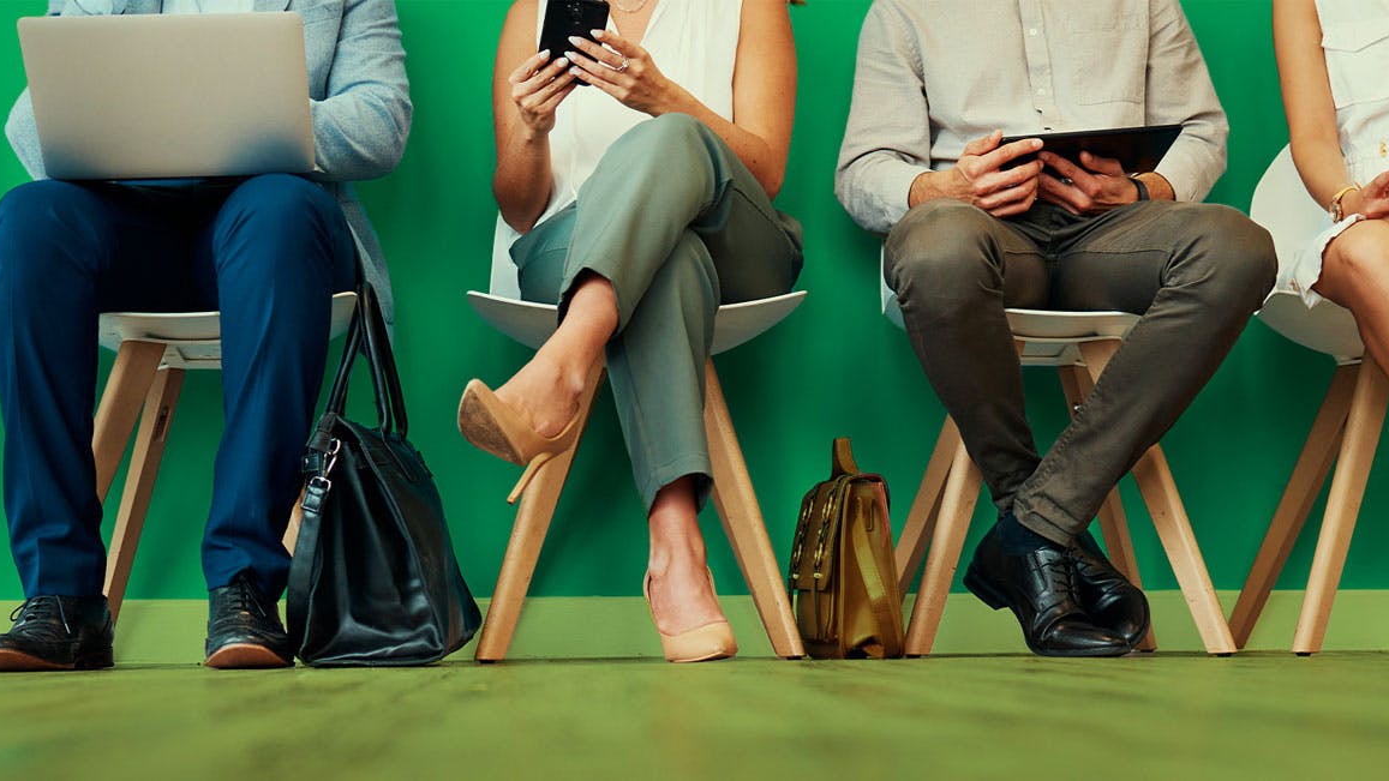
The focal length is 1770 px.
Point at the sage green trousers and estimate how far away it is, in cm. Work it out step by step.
Location: (663, 276)
Edges: (650, 504), (674, 114)
Size in the image = √((674 − 650)² + (504 − 114)²) = 391 px
Real size ≈ 47.6 cm
Depth = focal length × real size ÷ size in the image = 1770 × 47.6 ÷ 391 = 215.5 cm
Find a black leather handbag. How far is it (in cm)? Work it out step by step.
Location: (372, 532)
Edges: (363, 286), (383, 666)
Size in the image = √((383 − 363)² + (666 − 286)²) = 381 px
Real size ≈ 44.5 cm
Depth = focal length × real size ÷ size in the image = 1770 × 44.5 ÷ 381 = 206.7 cm
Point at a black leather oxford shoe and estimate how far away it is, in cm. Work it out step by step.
Location: (1040, 600)
Edges: (977, 550), (1120, 655)
Size in the image = √((1120 − 977)² + (655 − 550)²) = 177 px
Real size ≈ 22.7 cm
Depth = focal length × real size ÷ size in the image = 1770 × 22.7 ÷ 177 = 227.0 cm
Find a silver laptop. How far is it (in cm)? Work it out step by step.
Location: (169, 96)
Edges: (31, 89), (307, 100)
Size in the image = √((307 − 31)² + (100 − 89)²) = 276 px
Real size ≈ 35.1 cm
Depth = focal length × real size ÷ size in the image = 1770 × 35.1 ÷ 276 = 225.1 cm
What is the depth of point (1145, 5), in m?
2.91
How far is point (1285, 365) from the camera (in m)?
3.14
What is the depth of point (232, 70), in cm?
224.2
